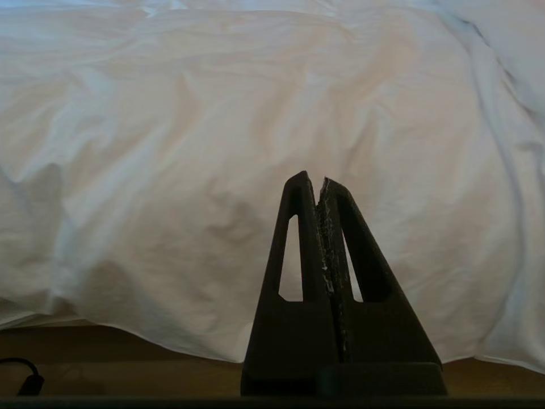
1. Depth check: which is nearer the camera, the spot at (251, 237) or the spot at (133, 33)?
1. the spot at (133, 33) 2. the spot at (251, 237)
2
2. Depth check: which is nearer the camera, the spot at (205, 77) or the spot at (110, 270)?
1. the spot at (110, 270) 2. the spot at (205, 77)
1
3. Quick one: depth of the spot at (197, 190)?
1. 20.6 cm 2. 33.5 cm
2
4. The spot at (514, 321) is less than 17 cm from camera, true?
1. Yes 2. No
2
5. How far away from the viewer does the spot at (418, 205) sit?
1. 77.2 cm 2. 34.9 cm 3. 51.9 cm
2
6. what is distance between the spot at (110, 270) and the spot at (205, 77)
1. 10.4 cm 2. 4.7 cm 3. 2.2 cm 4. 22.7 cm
4
